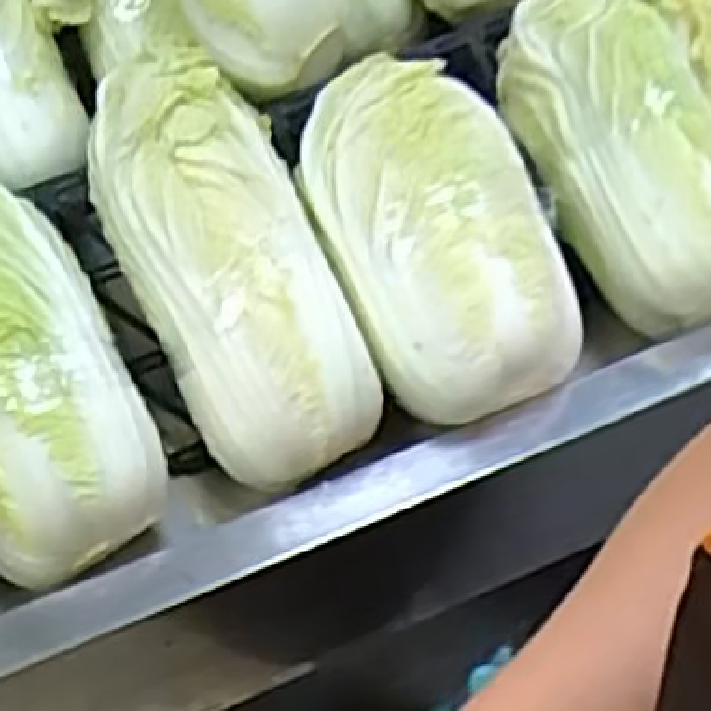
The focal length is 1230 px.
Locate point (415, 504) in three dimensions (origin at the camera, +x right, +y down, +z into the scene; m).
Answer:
(0.031, 0.079, 0.652)

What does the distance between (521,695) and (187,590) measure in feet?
0.75

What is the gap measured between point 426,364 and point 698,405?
16.2 centimetres

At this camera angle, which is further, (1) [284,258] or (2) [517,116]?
(2) [517,116]

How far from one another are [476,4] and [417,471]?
0.32 metres

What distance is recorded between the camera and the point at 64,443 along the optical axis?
597 millimetres

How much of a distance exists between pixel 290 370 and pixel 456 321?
90mm

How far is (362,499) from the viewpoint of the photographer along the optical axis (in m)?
0.65

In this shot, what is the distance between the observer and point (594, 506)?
753 mm

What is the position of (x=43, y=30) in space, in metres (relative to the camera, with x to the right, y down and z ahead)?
(-0.205, -0.213, 0.795)

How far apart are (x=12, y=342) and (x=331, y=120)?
218 millimetres

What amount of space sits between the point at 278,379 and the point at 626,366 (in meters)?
0.20

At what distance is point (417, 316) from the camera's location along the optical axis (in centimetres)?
64.6

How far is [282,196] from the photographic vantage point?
2.141 ft

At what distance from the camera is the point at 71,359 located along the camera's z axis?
0.62 m

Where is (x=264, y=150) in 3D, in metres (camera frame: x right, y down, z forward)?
(-0.050, -0.110, 0.663)

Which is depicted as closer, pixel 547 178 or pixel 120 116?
pixel 120 116

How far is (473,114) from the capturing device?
688mm

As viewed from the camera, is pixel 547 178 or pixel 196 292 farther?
pixel 547 178

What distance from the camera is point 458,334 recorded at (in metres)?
0.65

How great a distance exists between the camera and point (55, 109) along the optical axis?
2.532 ft
